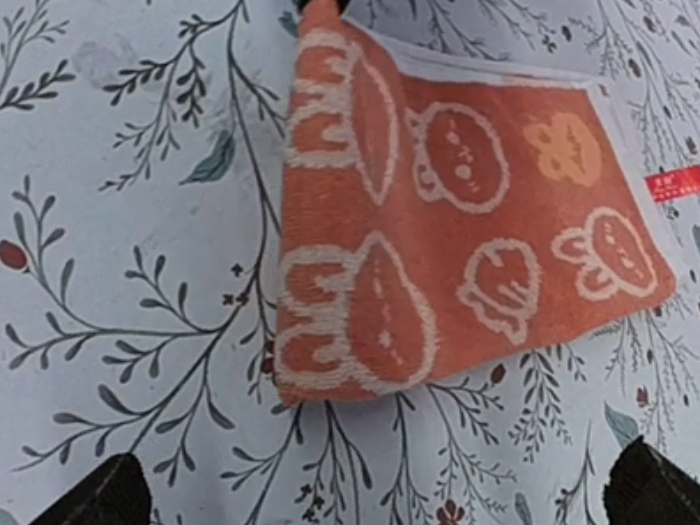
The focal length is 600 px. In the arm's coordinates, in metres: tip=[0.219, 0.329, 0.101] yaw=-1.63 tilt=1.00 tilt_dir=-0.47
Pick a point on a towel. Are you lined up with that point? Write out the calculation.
Towel: at (458, 220)
Going straight down, the gripper lands at: (219, 465)
Error right in the picture: about 0.088 m
Error up in the picture: about 0.093 m
Picture right, in the arm's axes = (cos(yaw), sin(yaw)) = (cos(-1.63), sin(-1.63)) = (-0.059, -0.998)
Picture up, in the arm's axes = (-sin(yaw), cos(yaw)) = (0.998, -0.059)
Move = error right * picture right + error up * picture up = 0.088 * (-0.059, -0.998) + 0.093 * (0.998, -0.059) = (0.088, -0.093) m
Goal = tip + move = (0.219, 0.329) + (0.088, -0.093) = (0.307, 0.236) m
Length of the move = sqrt(0.088^2 + (-0.093)^2) = 0.128 m
Lined up (within 0.02 m)? 0.128 >= 0.02, so no
